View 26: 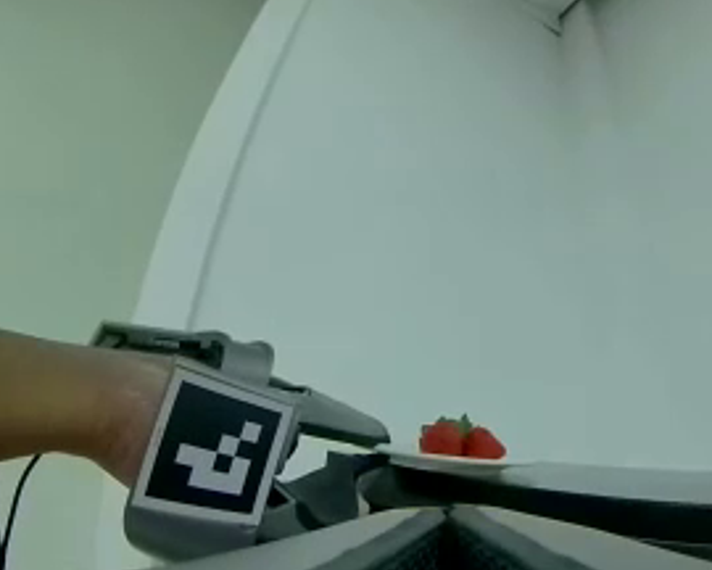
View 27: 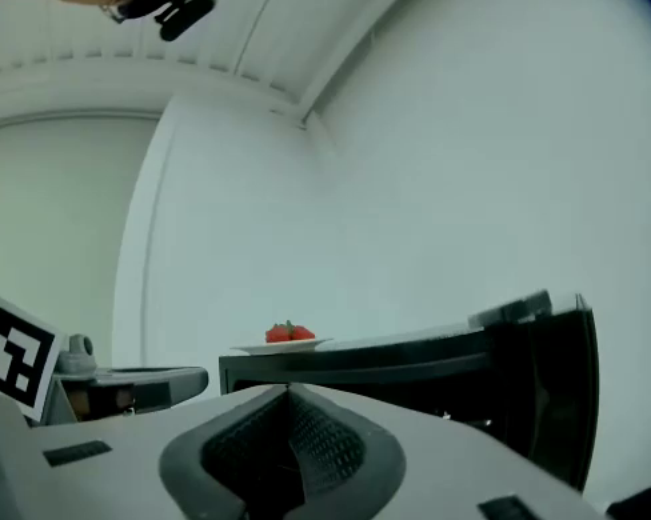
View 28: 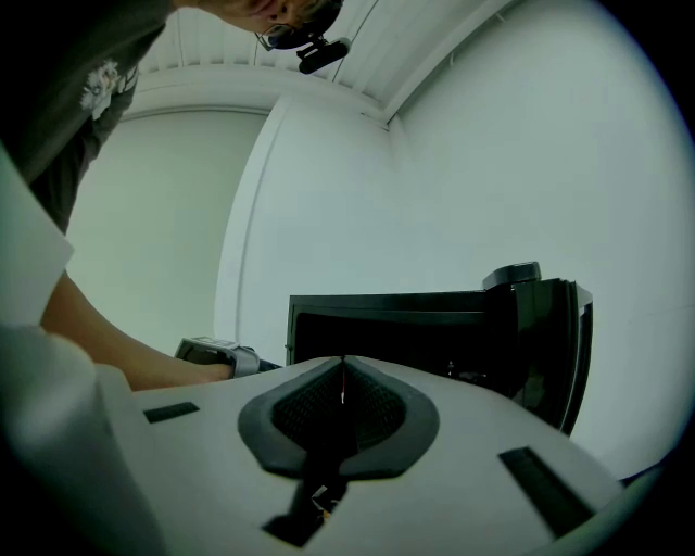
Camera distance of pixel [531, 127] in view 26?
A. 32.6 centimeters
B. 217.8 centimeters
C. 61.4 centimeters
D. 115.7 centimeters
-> D.
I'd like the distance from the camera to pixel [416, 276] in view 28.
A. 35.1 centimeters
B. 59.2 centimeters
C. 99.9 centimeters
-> C.
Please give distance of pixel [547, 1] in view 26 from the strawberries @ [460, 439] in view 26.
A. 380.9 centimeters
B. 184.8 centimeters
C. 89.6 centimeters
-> B.
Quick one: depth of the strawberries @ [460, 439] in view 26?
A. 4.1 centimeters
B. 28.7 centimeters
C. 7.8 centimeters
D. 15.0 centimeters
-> B.
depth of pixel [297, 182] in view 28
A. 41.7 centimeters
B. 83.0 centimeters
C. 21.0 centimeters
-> B.
